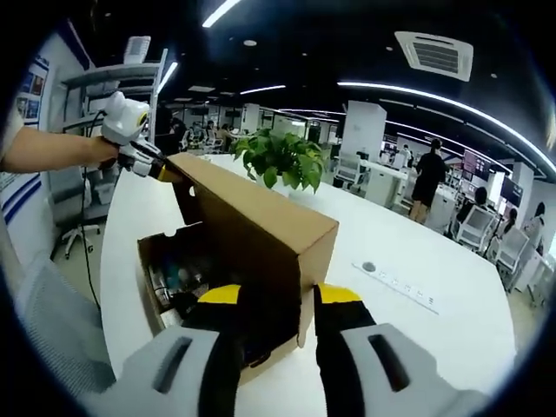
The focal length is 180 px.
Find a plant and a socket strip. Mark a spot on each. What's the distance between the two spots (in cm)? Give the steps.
Plant: at (292, 158), depth: about 63.0 cm
Socket strip: at (420, 297), depth: about 31.3 cm
Difference across the image: about 50.2 cm
Depth difference = 63.0 - 31.3 = 31.7 cm
Straight-line distance = sqrt(difference across the image^2 + depth difference^2) = sqrt(50.2^2 + 31.7^2) = 59.4 cm
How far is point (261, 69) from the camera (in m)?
3.732
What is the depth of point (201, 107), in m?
5.578
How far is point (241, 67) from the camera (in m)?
3.656
